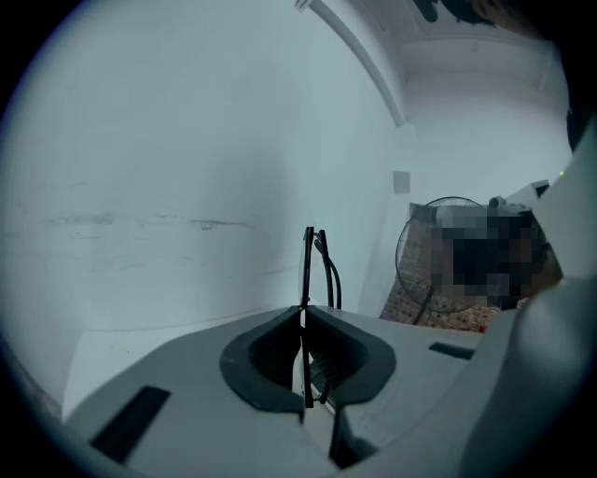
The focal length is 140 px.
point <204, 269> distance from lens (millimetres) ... 317
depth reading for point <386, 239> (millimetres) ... 1221
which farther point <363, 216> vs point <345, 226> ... point <363, 216>
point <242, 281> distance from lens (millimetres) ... 395
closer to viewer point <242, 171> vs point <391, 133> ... point <242, 171>
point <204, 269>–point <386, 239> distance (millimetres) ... 1400
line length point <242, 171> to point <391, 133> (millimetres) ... 1307
